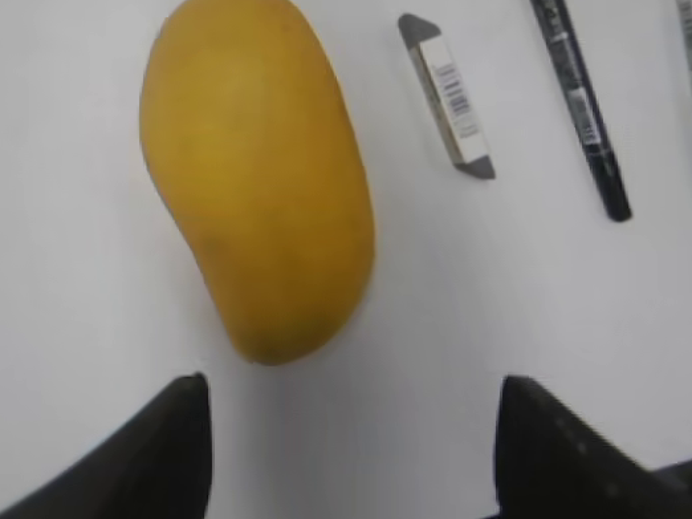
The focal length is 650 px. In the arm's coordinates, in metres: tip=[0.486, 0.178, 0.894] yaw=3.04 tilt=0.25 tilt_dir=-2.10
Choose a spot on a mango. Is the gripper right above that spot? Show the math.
Mango: pixel (248, 138)
Going straight down, the gripper lands at: (319, 324)
Gap right in the image ≈ -0.021 m
Gap up in the image ≈ 0.056 m
Image right, in the arm's axes = (cos(yaw), sin(yaw)) = (cos(3.04), sin(3.04)) = (-0.995, 0.101)
Image up, in the arm's axes = (-sin(yaw), cos(yaw)) = (-0.101, -0.995)
Move = gap right * image right + gap up * image up = -0.021 * (-0.995, 0.101) + 0.056 * (-0.101, -0.995) = (0.015, -0.058) m
Goal = tip + move = (0.486, 0.178) + (0.015, -0.058) = (0.501, 0.120) m
Distance to move = sqrt(0.015^2 + (-0.058)^2) = 0.060 m
Lined up (within 0.02 m)? 0.060 >= 0.02, so no
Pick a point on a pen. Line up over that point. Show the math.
Pen: pixel (590, 118)
Going straight down, the gripper lands at: (319, 324)
Gap right in the image ≈ 0.104 m
Gap up in the image ≈ 0.066 m
Image right, in the arm's axes = (cos(yaw), sin(yaw)) = (cos(3.04), sin(3.04)) = (-0.995, 0.101)
Image up, in the arm's axes = (-sin(yaw), cos(yaw)) = (-0.101, -0.995)
Move = gap right * image right + gap up * image up = 0.104 * (-0.995, 0.101) + 0.066 * (-0.101, -0.995) = (-0.110, -0.055) m
Goal = tip + move = (0.486, 0.178) + (-0.110, -0.055) = (0.376, 0.123) m
Distance to move = sqrt((-0.110)^2 + (-0.055)^2) = 0.123 m
Lined up before the move (within 0.02 m)? 0.123 >= 0.02, so no
